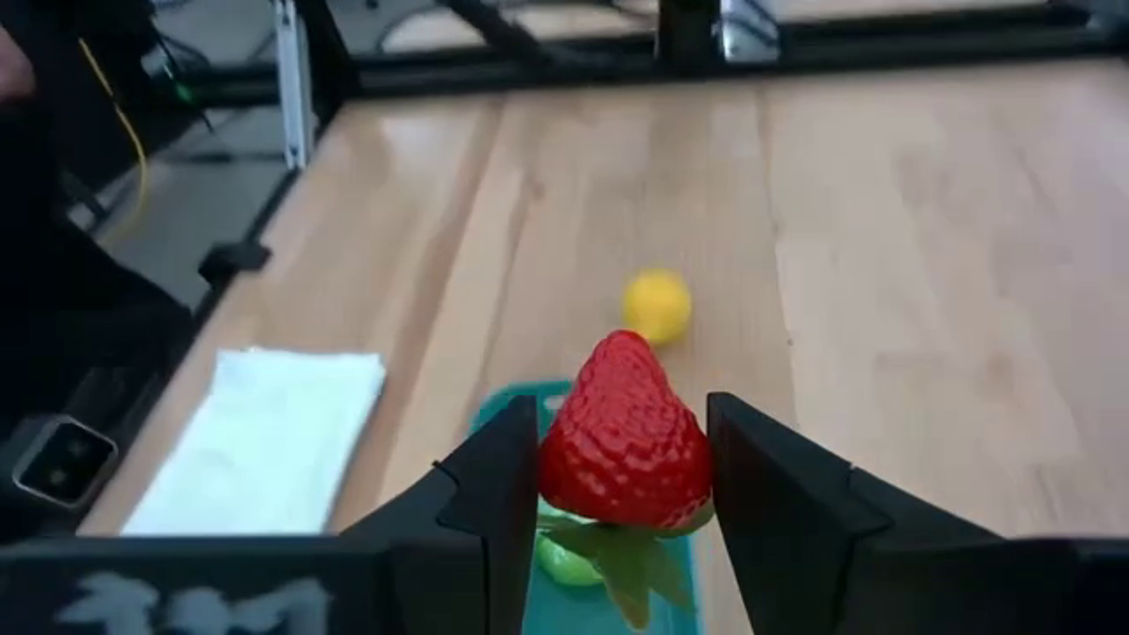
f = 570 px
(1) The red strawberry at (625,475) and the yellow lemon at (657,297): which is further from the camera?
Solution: The yellow lemon
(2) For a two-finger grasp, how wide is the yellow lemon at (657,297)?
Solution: ~1.6 inches
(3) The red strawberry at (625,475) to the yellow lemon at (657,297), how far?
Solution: ~10.0 inches
